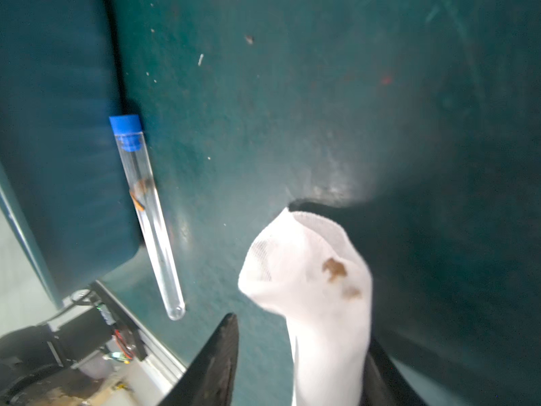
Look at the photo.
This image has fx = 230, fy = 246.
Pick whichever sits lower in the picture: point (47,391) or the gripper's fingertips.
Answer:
point (47,391)
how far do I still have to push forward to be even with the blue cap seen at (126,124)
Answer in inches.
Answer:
3.3 inches
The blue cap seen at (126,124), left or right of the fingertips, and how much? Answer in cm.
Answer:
left 10.5 centimetres
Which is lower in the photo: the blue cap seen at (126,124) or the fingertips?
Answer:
the fingertips
